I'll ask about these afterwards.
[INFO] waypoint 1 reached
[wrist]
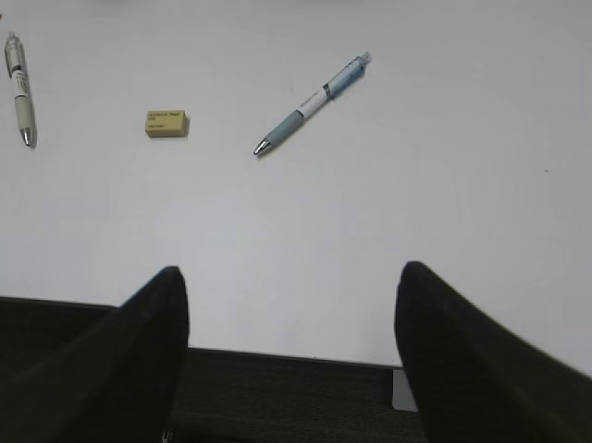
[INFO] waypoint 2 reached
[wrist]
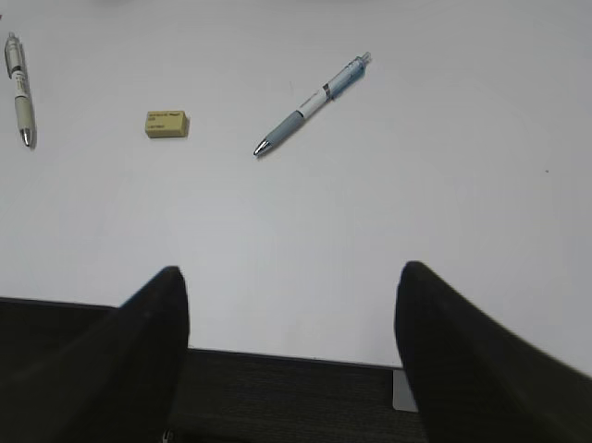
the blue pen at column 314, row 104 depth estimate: 38.9cm.
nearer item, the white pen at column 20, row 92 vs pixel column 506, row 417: Pixel column 506, row 417.
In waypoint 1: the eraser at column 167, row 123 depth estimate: 38.6cm.
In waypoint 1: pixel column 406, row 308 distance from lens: 11.2cm.
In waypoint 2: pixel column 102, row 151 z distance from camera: 39.0cm.
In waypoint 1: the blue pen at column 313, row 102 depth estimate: 38.9cm.
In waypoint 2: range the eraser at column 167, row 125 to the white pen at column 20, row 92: 14.7cm.
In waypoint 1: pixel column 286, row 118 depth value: 39.4cm.
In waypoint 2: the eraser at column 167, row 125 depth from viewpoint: 38.5cm.
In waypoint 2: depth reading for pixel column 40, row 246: 35.3cm.
